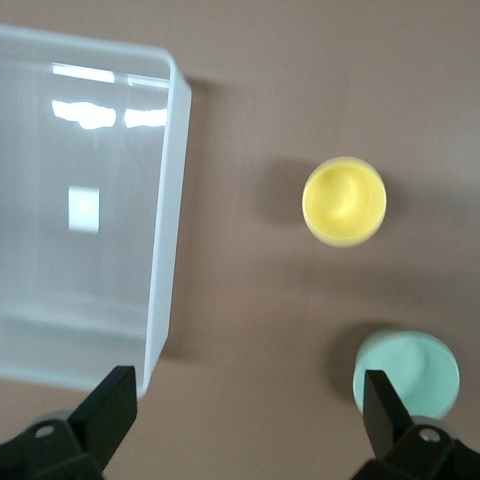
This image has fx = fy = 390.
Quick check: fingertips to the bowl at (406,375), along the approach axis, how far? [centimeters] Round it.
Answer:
31
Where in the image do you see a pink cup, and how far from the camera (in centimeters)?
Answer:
no pink cup visible
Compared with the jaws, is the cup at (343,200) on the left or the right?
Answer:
right
